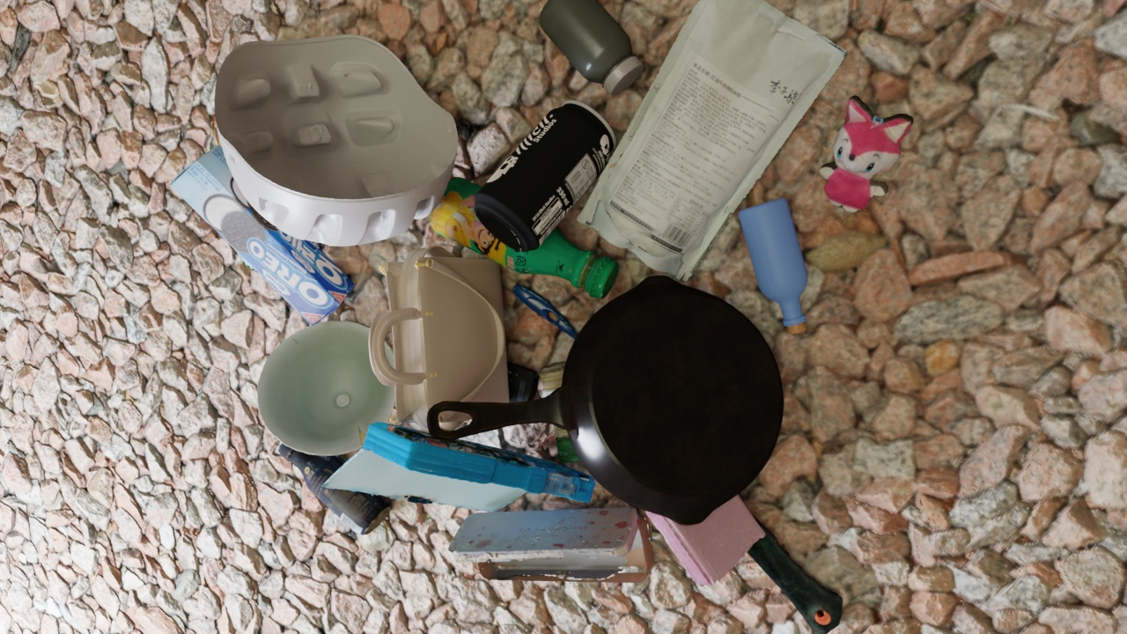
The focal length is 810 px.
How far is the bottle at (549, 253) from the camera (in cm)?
86.9
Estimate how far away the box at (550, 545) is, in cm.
92.5
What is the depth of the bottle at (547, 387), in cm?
90.4
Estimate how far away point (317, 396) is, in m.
0.96
